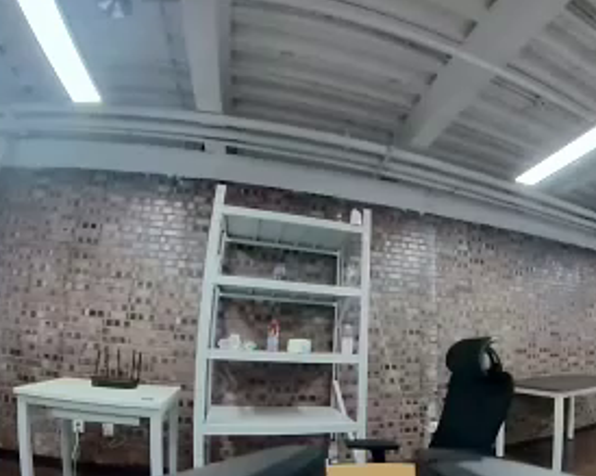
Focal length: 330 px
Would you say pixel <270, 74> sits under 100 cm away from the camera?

No

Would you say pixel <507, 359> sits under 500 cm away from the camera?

Yes

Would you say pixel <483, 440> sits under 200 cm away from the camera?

Yes

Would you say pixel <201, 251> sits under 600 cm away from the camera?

Yes

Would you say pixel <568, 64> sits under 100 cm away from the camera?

No

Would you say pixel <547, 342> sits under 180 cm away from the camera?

No

